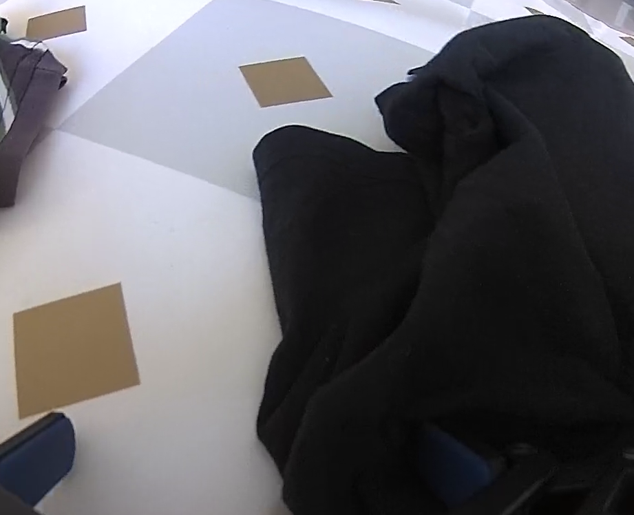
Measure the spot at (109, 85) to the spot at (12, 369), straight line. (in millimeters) approximately 172 mm
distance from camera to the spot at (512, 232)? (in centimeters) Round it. approximately 13 cm
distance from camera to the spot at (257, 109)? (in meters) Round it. approximately 0.26 m
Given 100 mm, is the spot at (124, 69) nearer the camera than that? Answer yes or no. no
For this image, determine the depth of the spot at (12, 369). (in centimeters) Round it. approximately 15 cm
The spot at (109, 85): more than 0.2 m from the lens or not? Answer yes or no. yes
